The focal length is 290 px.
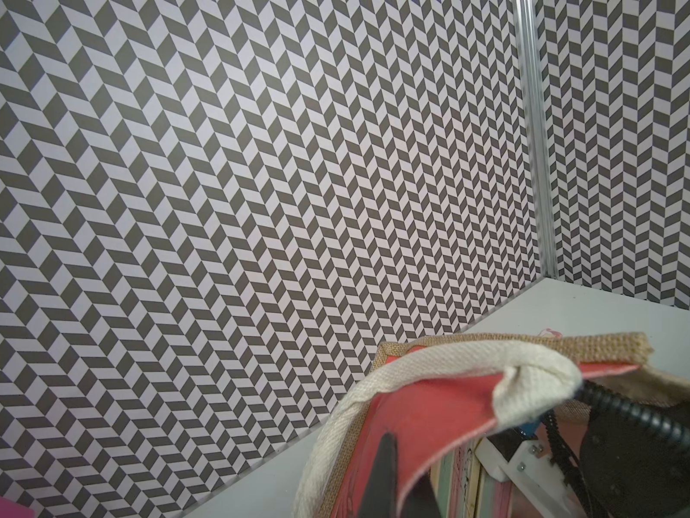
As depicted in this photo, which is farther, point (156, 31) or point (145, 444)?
point (145, 444)

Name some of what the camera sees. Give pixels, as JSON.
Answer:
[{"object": "white handle", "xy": [438, 371]}]

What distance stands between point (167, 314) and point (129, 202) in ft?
0.543

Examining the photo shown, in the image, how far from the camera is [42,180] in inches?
17.07

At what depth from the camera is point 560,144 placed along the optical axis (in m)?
0.667

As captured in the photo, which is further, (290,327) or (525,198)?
(525,198)

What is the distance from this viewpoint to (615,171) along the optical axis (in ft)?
1.882

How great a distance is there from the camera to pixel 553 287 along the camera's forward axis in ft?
2.248

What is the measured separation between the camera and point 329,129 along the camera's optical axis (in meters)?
0.536

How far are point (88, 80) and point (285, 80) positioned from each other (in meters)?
0.250

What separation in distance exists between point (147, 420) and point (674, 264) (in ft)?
3.438

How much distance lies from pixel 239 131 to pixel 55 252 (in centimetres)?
29.3

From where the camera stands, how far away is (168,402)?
1.701 ft

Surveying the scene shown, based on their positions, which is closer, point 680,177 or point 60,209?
point 60,209

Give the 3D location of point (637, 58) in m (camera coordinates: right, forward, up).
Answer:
(0.537, 0.487, 0.348)

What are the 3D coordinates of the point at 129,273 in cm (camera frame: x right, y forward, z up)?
(-31.8, 47.7, -2.3)

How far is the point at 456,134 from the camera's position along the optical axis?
619 mm

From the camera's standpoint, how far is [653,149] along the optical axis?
502 millimetres
